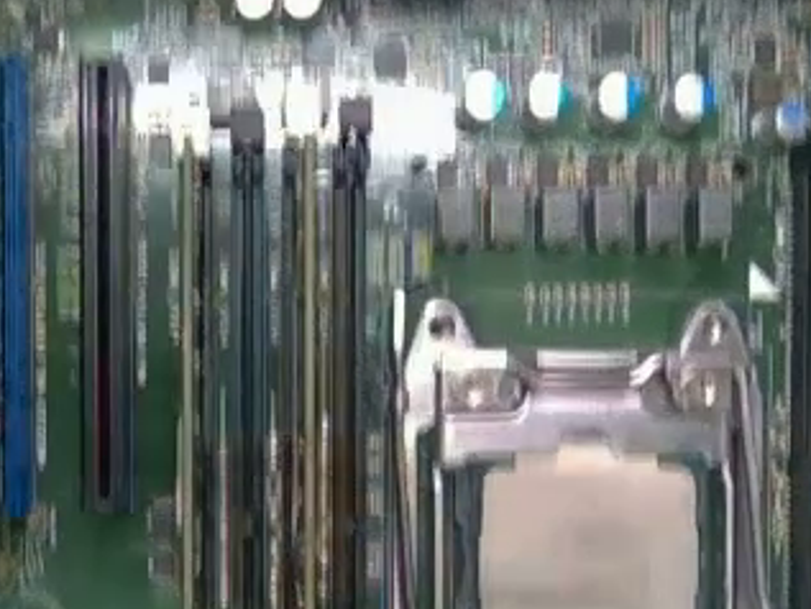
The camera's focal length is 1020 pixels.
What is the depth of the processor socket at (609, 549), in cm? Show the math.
Real size: about 7.2 cm
Edges: (411, 548), (764, 551)
Apparent size = sqrt((764 - 411)^2 + (551 - 548)^2) = 353 px
Distance from the camera = focal length * real size / apparent size = 1020 * 7.2 / 353 = 20.8 cm
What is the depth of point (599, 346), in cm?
20.7
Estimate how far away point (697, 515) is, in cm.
20.5
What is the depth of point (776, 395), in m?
0.208
